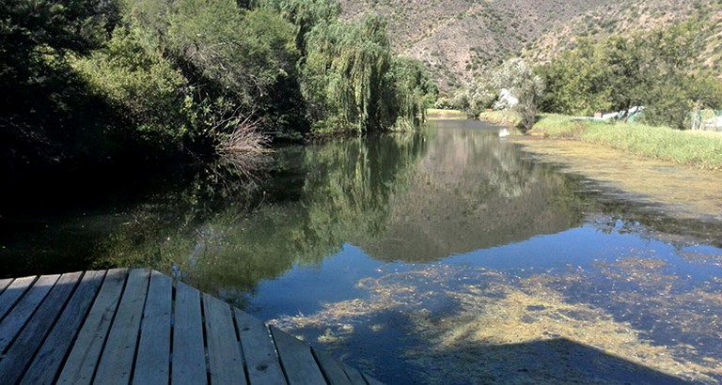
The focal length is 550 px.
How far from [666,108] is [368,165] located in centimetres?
1690

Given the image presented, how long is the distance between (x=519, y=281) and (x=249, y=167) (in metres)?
13.1

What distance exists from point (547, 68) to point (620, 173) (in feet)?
108

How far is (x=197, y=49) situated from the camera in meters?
20.0

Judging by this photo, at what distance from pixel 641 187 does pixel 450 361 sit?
11303 mm

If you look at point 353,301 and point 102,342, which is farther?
point 353,301

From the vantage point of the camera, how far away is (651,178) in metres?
15.2

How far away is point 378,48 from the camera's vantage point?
108 ft

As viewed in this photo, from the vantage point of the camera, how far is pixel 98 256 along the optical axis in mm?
7512

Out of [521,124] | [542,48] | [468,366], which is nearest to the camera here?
[468,366]

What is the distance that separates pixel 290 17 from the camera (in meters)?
31.6

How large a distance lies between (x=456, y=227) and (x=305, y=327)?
16.7 ft

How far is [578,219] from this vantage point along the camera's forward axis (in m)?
10.7

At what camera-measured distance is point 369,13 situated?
3856 cm

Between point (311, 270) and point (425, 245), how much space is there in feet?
6.85

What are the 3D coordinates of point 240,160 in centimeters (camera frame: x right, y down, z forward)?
(-449, -121, 2047)

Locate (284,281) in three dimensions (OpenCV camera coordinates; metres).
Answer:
(-0.97, 1.13, 6.98)

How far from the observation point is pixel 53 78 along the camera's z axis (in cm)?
1139

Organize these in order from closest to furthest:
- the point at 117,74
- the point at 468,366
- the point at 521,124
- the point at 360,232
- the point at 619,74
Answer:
the point at 468,366
the point at 360,232
the point at 117,74
the point at 619,74
the point at 521,124

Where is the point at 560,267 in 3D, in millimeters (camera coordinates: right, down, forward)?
(2748, 1028, 7574)

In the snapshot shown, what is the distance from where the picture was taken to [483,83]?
66.6 metres

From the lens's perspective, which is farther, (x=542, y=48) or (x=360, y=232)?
(x=542, y=48)

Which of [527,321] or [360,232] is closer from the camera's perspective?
[527,321]
